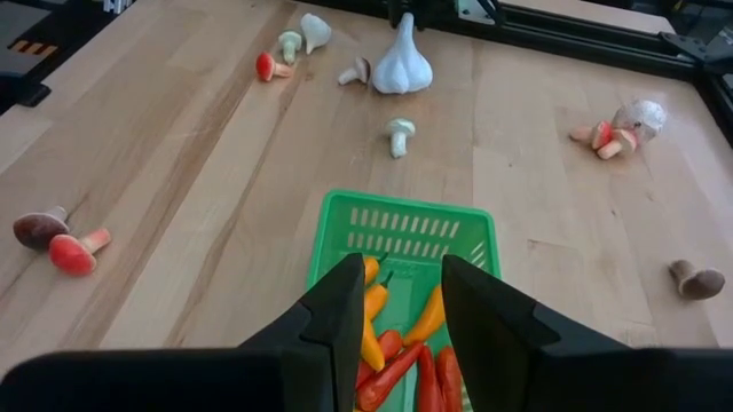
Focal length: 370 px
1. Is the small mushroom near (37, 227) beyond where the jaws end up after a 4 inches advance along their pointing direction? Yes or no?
yes
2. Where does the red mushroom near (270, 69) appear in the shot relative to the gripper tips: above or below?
above
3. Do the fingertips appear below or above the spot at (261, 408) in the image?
above
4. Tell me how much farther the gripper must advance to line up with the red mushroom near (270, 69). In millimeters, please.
303 millimeters
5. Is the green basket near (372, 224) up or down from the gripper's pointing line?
down
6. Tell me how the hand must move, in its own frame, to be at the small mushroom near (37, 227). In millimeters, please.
left 228 millimeters, down 40 millimeters, forward 125 millimeters
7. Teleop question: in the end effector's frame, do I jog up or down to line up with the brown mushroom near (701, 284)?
down
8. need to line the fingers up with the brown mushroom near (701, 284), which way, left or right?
right
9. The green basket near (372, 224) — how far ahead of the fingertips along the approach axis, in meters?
0.143 meters
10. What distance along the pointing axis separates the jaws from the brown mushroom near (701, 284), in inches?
5.8 inches
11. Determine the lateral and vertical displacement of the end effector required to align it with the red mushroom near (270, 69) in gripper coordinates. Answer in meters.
left 0.111 meters, up 0.056 meters
